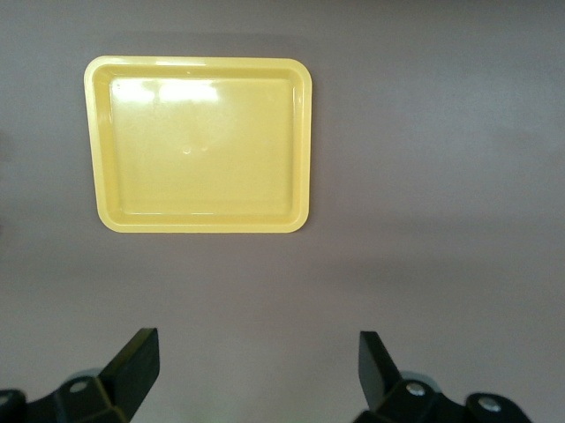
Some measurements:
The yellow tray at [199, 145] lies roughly 43.9 centimetres from the fingertips.
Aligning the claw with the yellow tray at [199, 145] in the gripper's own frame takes 12.3 centimetres left and 12.2 centimetres up.
